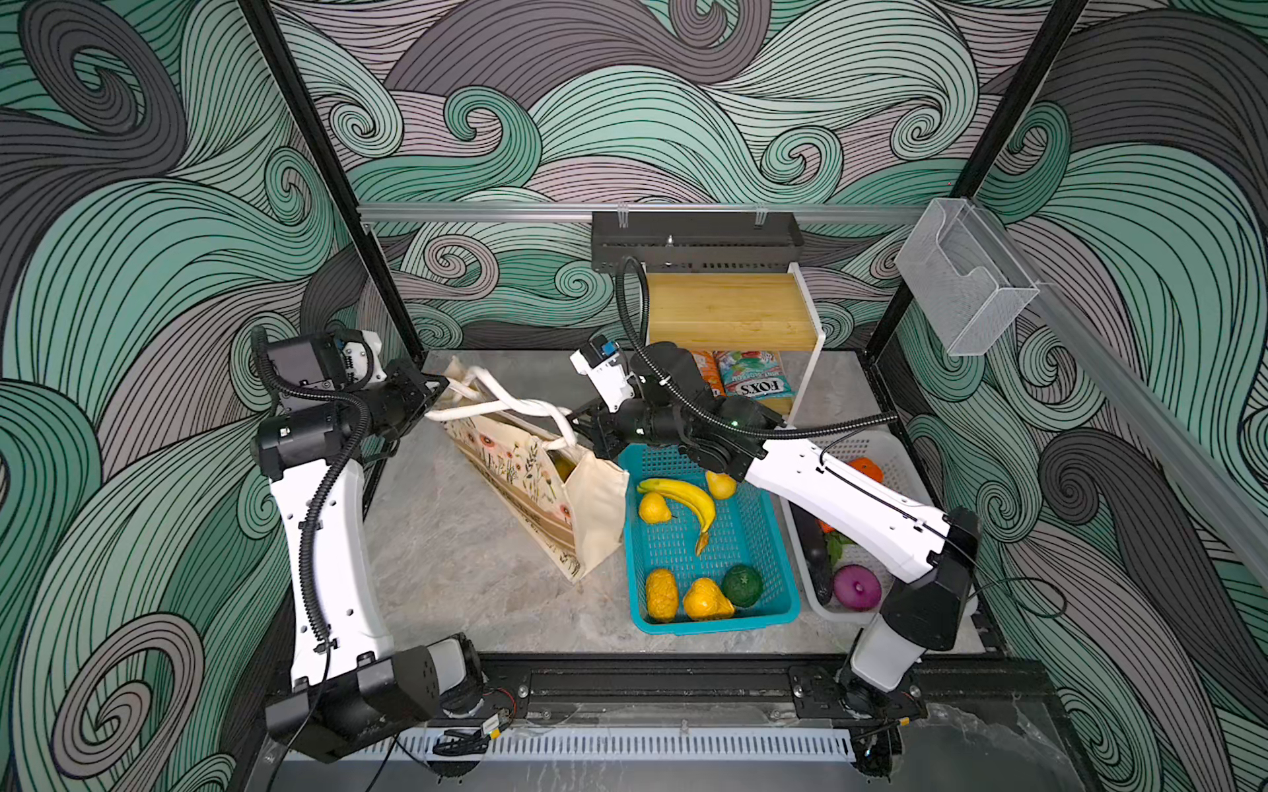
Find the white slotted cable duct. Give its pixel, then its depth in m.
(483, 744), 0.727 m
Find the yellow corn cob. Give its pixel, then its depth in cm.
(662, 595), 79.9 cm
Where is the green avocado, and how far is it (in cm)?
(741, 585), 80.7 cm
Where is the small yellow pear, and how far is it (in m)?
(653, 507), 0.909 m
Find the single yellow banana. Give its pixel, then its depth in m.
(689, 495), 0.913 m
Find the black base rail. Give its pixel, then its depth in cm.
(510, 689), 74.4 cm
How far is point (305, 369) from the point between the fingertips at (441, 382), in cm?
22.0
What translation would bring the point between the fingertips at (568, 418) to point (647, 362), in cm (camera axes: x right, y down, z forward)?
10.3, -7.0, -19.0
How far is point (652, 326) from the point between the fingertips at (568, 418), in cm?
23.6
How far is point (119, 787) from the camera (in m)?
0.537
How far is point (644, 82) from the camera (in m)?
0.808
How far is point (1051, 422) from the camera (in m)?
0.767
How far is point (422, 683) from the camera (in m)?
0.419
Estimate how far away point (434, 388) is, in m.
0.661
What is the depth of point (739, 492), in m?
0.941
